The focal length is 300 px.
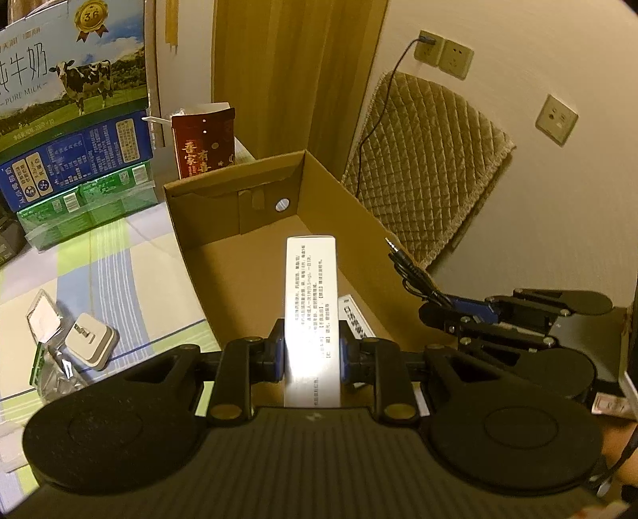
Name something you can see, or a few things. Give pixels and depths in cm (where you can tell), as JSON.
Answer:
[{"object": "checked cloth", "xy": [120, 272], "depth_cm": 36.0}, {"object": "foil packet", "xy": [44, 323]}, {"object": "cable", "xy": [411, 272]}, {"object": "open cardboard box", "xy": [223, 188], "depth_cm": 36.0}, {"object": "white charger", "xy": [90, 339], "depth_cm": 26.3}, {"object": "red box", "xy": [203, 144], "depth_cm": 40.7}]

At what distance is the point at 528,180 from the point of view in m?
0.54

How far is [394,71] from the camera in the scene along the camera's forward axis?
0.64 meters

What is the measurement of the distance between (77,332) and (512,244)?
2.850 feet

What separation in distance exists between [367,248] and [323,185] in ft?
0.34

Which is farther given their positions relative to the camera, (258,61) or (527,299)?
(258,61)

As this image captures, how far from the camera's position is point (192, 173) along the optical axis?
0.44 metres

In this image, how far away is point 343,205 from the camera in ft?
1.22

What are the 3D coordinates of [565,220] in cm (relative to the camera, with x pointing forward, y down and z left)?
(49.7, -8.1, -55.9)

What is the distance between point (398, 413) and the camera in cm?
6.0

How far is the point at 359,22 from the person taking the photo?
594mm

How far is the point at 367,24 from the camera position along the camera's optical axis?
1.998 ft

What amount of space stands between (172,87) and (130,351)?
0.81 meters

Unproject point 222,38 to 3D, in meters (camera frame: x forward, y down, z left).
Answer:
(0.458, -0.432, 0.186)

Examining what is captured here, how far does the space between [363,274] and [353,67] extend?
625mm

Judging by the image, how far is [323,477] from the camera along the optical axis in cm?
4.3

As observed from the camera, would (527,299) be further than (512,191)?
No

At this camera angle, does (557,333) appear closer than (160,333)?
Yes
